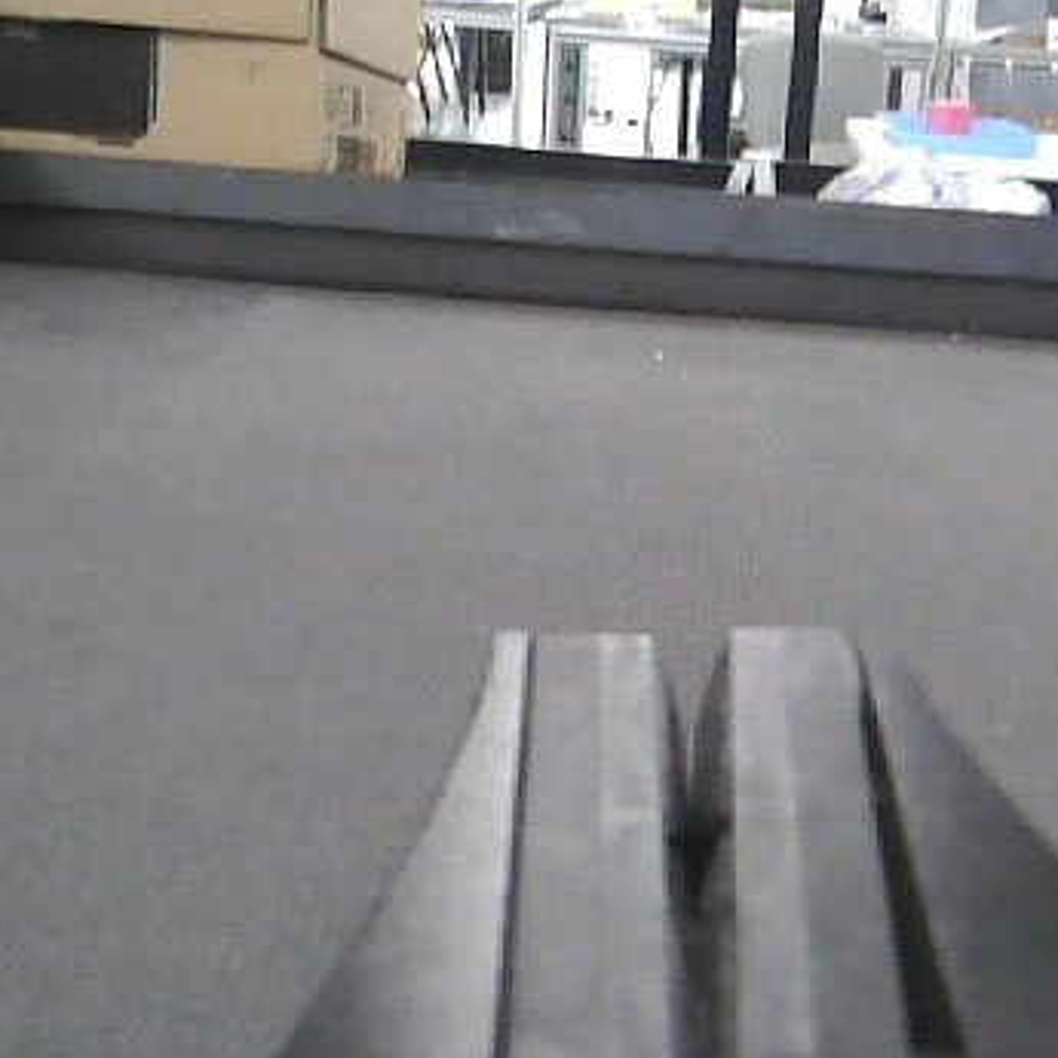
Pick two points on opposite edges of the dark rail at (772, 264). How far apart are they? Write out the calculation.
True span ≈ 7.7 cm
Opposite edges: (768, 319), (777, 203)
Span in pixels = √((777 − 768)² + (319 − 203)²) = 116 px
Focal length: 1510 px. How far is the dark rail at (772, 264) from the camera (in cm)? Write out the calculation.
Depth = focal length × true span / span in pixels = 1510 × 7.7 / 116 = 100.2 cm
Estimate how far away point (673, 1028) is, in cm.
7.7
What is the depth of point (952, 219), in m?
0.98
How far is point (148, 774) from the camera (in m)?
0.43
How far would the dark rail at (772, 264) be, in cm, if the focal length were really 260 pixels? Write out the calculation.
Depth = focal length × true span / span in pixels = 260 × 7.7 / 116 = 17.3 cm
